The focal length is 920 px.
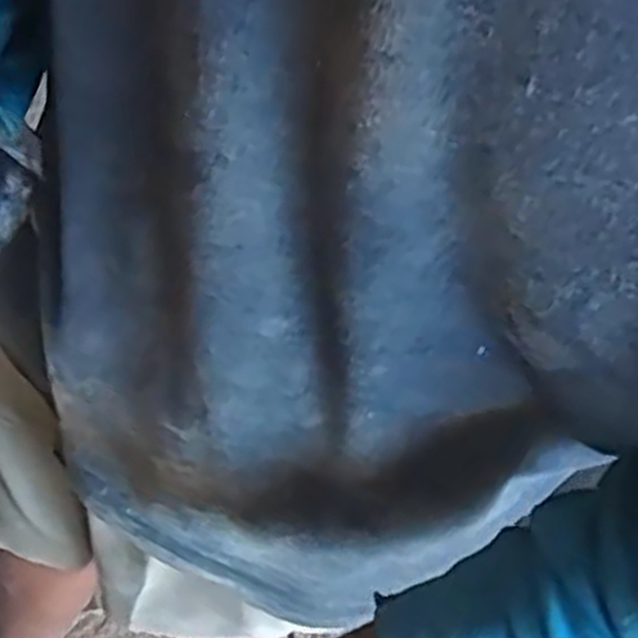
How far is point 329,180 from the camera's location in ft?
0.897

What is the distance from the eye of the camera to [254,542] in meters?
0.492

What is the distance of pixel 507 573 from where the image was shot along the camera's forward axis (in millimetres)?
375

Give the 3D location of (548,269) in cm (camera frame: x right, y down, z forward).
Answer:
(6.1, -1.2, 26.9)

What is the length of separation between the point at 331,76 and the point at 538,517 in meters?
0.231

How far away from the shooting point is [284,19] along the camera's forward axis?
0.244 m

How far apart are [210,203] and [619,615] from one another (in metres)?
0.198

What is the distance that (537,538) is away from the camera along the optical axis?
0.388m

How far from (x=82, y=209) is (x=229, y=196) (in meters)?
0.102

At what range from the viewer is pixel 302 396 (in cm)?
38.3

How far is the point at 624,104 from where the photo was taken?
214 millimetres

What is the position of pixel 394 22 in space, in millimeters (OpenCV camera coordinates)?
(15, -66, 219)

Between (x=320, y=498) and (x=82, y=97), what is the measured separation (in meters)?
0.218

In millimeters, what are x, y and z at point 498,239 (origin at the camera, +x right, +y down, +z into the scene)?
(48, -21, 274)

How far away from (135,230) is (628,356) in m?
0.184

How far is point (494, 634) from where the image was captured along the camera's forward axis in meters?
0.347

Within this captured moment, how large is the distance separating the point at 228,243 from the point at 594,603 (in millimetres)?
180

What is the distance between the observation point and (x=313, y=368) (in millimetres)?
368
